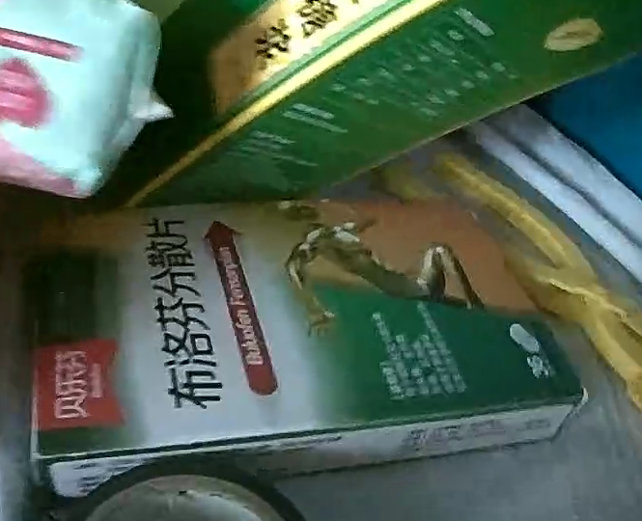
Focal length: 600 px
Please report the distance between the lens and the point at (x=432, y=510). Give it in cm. 13.7 cm
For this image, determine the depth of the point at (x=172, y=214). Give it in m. 0.170 m
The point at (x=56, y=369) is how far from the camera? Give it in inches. 4.8 in
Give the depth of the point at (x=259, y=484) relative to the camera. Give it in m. 0.109 m
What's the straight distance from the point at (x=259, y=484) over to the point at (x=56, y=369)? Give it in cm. 5.3 cm
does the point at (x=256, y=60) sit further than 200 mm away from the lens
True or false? False
